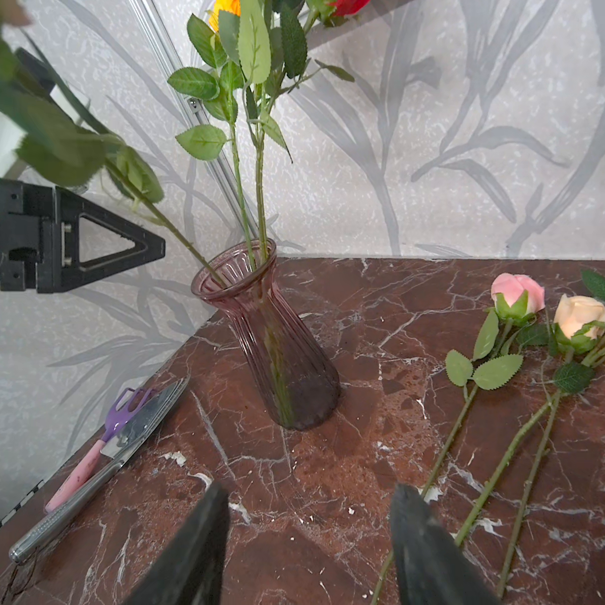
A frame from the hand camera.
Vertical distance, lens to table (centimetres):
35
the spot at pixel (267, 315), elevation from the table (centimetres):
16
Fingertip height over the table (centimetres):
26
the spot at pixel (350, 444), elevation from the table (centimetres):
0
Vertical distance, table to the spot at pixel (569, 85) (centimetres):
20
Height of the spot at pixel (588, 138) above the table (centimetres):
14
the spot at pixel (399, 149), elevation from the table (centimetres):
17
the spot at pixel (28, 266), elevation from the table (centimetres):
31
